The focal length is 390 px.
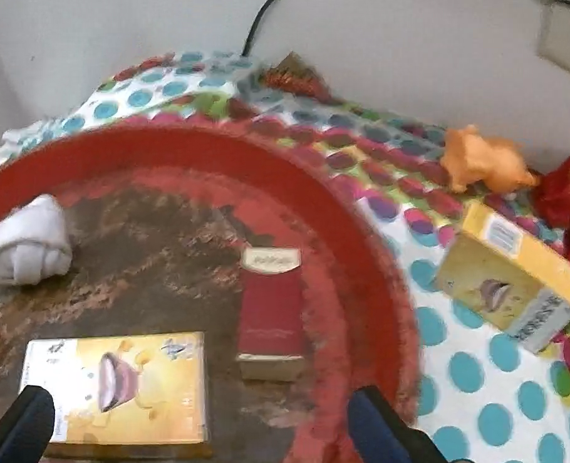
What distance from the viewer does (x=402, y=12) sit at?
0.307 m

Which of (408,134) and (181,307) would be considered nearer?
(181,307)

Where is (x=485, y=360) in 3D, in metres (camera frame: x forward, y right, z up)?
(0.195, 0.120, -0.068)

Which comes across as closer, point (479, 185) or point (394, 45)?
point (479, 185)

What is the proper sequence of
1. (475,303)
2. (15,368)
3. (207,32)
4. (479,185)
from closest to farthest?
(15,368) → (475,303) → (479,185) → (207,32)

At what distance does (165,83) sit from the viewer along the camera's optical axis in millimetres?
356

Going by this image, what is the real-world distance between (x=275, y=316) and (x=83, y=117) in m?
0.297

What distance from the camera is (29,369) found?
140 millimetres

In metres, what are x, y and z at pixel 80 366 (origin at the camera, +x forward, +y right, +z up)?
(0.145, -0.089, -0.059)

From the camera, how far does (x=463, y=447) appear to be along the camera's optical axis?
16.0cm

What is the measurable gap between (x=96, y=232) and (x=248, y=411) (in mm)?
161

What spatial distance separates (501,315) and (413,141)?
0.190m

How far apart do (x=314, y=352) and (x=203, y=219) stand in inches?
4.61

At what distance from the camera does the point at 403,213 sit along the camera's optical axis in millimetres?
273

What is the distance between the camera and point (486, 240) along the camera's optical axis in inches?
7.45

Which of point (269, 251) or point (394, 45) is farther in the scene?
point (394, 45)

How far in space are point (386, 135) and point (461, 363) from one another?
221 mm

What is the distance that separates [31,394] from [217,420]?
3.96 inches

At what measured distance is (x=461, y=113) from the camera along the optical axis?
1.127 feet

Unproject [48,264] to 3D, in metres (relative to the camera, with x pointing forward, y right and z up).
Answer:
(0.192, -0.135, -0.017)

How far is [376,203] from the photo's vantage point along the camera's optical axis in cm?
27.6

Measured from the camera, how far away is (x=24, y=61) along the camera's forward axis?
1.874 feet

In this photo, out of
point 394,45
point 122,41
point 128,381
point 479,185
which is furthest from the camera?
point 122,41
